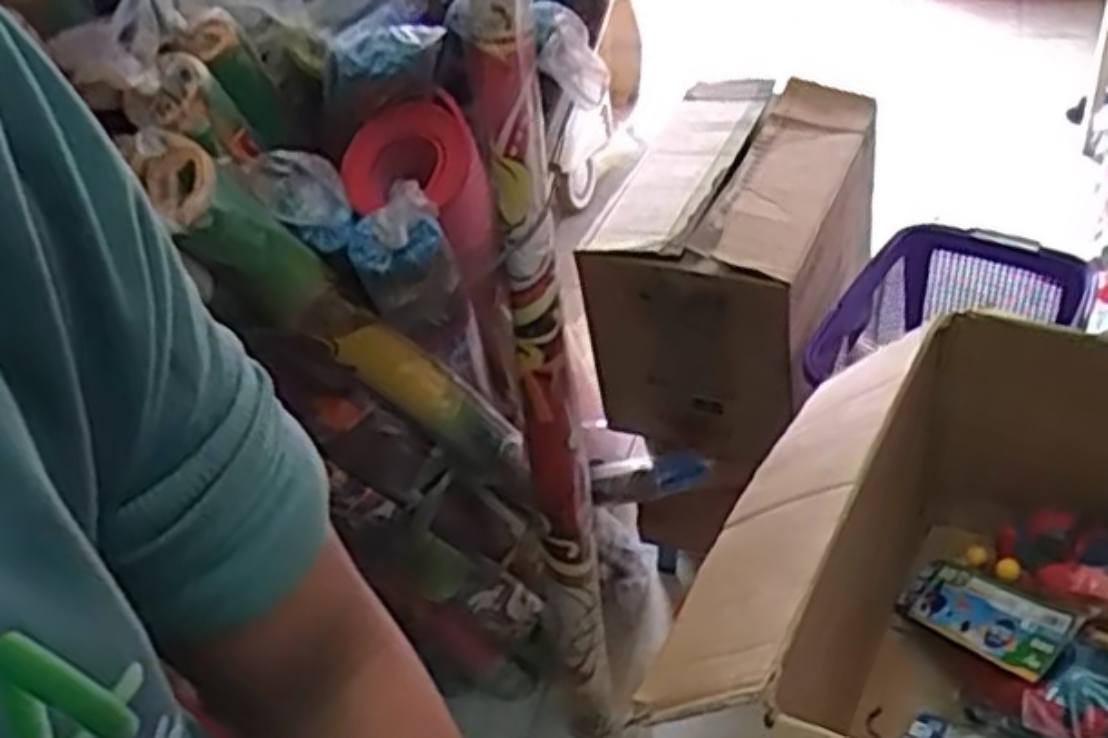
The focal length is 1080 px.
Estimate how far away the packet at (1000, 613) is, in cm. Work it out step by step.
Opposite edges: (911, 580), (1063, 651)
Real span: about 13.6 cm
Apparent span = sqrt((1063 - 911)^2 + (651 - 580)^2) = 168 px
Distance from the camera = focal length * real span / apparent span = 1080 * 13.6 / 168 = 87.4 cm
